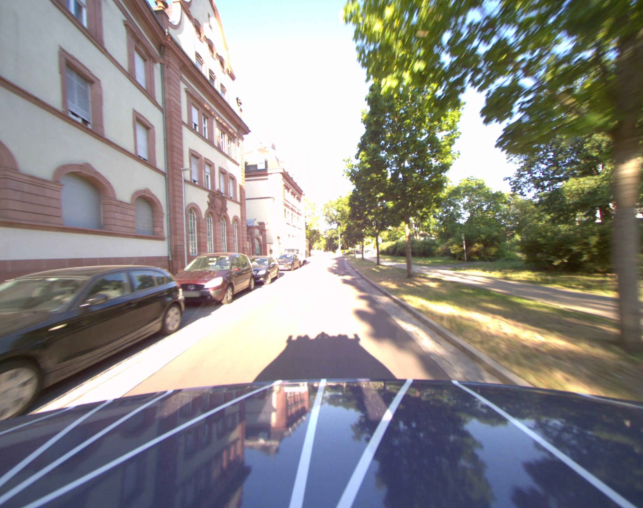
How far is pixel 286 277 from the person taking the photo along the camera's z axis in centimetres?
1759

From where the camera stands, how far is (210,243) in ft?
70.5

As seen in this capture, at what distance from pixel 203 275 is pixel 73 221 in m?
6.67

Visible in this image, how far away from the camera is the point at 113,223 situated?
11615 mm

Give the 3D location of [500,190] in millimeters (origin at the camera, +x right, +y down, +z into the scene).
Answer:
(49442, -17647, 69804)

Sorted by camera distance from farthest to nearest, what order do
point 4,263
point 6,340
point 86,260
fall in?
point 86,260, point 4,263, point 6,340

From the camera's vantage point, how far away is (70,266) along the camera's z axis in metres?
9.47

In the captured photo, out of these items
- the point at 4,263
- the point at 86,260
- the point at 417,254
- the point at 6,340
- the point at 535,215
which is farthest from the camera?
the point at 535,215

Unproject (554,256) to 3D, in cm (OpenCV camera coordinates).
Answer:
(856, 8, 925)

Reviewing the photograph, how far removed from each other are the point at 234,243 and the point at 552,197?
4407 centimetres

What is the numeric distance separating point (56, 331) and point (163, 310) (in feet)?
6.39

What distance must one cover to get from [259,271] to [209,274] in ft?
14.8

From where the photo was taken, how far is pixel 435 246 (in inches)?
1030

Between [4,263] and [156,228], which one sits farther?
[156,228]

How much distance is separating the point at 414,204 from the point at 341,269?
13.2m

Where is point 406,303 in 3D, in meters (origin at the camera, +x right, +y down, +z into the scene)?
(2.49, 1.44, 7.49)

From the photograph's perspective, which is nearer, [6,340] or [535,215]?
[6,340]

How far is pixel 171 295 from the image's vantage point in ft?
17.0

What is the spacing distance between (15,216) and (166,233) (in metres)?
8.59

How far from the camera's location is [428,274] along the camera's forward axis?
13.4 m

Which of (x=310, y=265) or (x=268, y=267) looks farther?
(x=310, y=265)

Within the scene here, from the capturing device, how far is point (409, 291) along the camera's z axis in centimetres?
886

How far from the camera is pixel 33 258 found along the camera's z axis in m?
8.20
